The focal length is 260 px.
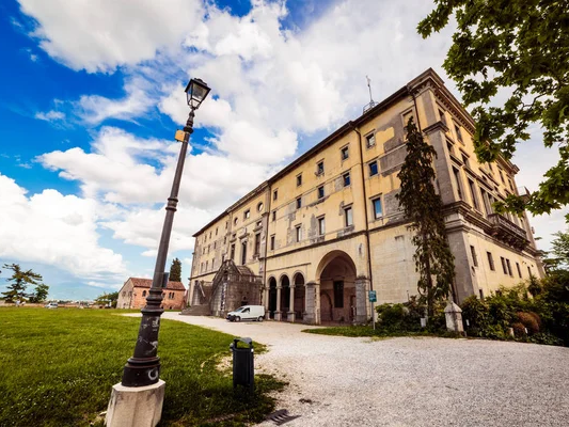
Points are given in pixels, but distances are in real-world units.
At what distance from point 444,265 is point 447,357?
6.64 m

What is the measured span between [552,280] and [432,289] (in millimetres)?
10768

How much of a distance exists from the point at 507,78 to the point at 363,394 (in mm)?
6266

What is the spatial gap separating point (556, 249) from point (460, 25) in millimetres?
35955

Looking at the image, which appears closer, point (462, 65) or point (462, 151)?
point (462, 65)

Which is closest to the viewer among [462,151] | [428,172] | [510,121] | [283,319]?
[510,121]

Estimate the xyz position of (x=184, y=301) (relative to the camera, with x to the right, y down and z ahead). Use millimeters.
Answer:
(-19409, 17171, 51238)

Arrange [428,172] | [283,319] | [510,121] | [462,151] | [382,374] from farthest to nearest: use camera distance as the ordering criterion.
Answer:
1. [283,319]
2. [462,151]
3. [428,172]
4. [382,374]
5. [510,121]

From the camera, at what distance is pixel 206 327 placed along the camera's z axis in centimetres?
1649

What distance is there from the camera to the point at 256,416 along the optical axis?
376 cm

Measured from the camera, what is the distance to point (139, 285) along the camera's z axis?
172 feet

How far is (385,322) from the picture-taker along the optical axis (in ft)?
46.0

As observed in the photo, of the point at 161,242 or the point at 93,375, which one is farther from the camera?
the point at 93,375

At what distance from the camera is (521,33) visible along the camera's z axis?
447 centimetres

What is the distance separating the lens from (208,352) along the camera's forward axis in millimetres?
8022

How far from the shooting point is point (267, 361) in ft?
24.3

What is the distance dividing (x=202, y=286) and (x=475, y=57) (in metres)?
36.8

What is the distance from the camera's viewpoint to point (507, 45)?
4.88 metres

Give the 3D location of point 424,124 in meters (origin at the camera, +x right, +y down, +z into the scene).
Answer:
(9.46, -6.01, 16.87)

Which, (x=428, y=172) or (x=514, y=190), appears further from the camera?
(x=514, y=190)

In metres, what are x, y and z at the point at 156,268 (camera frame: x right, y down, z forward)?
(-2.04, 0.88, 4.24)

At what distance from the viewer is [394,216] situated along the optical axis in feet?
54.6

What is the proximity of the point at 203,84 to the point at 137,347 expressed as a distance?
4692 mm
